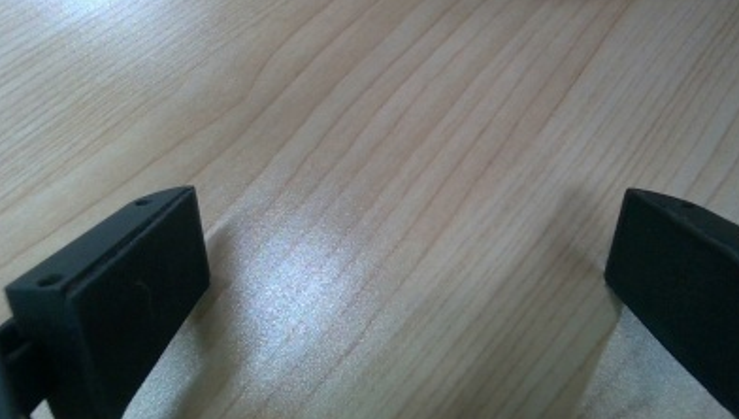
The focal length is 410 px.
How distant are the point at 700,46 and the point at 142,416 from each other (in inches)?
7.09

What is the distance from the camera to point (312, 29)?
0.126m

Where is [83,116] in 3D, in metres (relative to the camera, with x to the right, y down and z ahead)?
(-0.080, -0.026, 0.115)

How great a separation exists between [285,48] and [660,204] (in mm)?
105

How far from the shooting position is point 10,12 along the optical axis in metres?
0.130

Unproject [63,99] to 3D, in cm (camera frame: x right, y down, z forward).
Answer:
(-8.7, -3.1, 11.7)

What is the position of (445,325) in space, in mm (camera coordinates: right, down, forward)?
(17, 26, 92)

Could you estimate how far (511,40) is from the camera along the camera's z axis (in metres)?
0.124

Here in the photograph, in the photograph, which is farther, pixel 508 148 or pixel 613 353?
pixel 508 148

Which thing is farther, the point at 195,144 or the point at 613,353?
the point at 195,144

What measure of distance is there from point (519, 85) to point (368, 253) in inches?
2.63

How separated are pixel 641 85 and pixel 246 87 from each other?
0.115 meters

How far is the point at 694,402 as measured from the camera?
85mm

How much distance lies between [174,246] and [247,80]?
63 millimetres

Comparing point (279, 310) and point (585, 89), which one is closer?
point (279, 310)

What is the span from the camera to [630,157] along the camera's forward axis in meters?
0.108

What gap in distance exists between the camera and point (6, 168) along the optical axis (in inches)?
4.27

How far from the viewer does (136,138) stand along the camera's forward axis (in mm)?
112

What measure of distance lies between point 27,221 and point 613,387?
5.64 inches

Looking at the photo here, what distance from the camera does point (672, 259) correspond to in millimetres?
70

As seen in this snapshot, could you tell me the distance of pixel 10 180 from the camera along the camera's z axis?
0.107m
